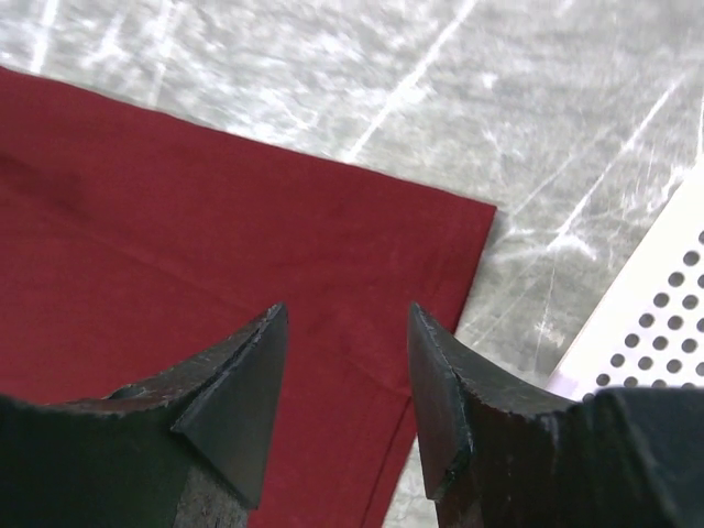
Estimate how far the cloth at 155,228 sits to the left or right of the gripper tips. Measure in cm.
left 12.9
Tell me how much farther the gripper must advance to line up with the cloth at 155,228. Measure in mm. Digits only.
113
